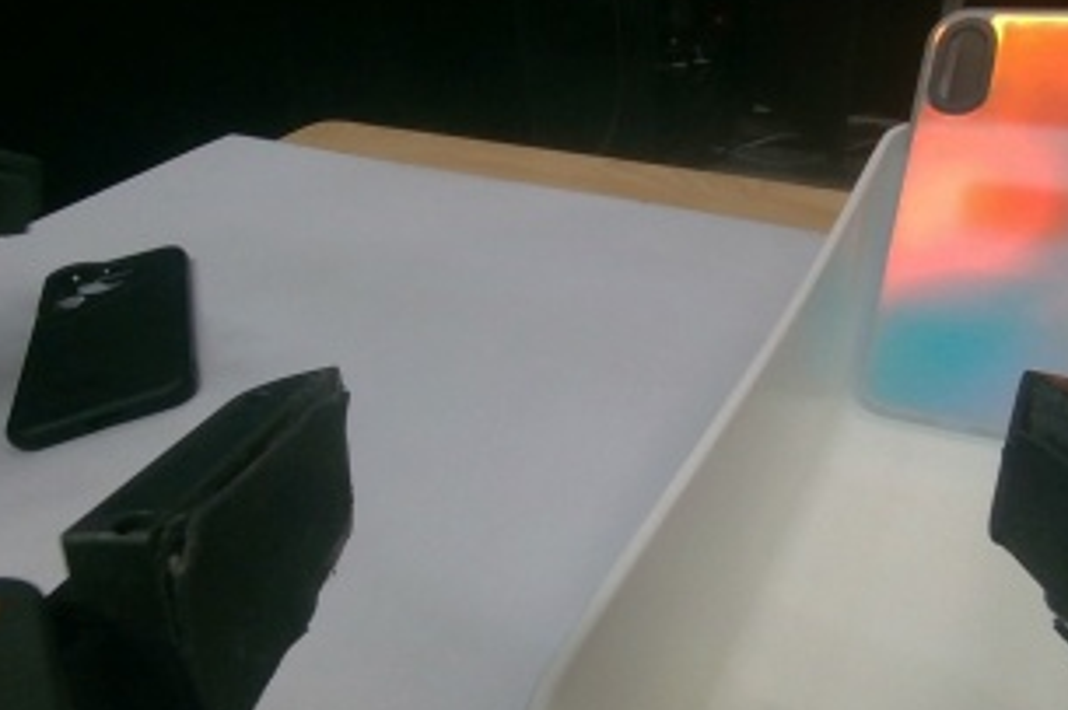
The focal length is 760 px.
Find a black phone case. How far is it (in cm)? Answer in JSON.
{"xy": [99, 351], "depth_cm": 37.0}
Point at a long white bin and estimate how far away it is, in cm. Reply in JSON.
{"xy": [677, 526], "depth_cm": 15.1}
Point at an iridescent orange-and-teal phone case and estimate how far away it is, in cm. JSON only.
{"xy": [1010, 211], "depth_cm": 26.6}
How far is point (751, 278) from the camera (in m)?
0.385
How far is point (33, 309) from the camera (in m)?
0.430
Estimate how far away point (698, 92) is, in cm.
187.3
